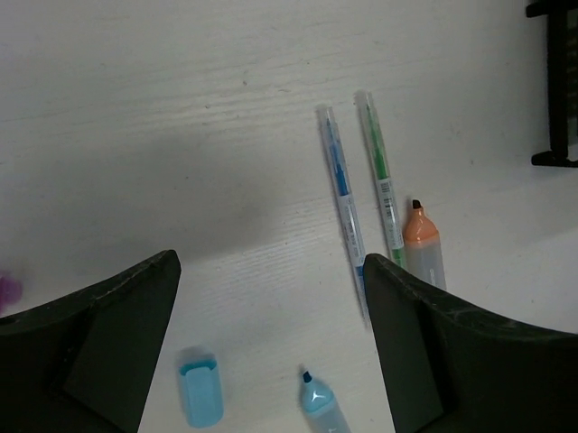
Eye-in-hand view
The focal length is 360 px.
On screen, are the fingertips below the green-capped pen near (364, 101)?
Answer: Yes.
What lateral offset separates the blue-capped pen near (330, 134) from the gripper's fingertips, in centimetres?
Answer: That's 3.4 cm to the right.
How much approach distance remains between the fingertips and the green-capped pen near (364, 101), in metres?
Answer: 0.113 m more.
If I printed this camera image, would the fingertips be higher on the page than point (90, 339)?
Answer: Yes.
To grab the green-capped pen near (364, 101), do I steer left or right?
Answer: Right, that's it.
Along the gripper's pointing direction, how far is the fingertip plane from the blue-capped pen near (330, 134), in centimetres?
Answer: Close to 9.5 cm.
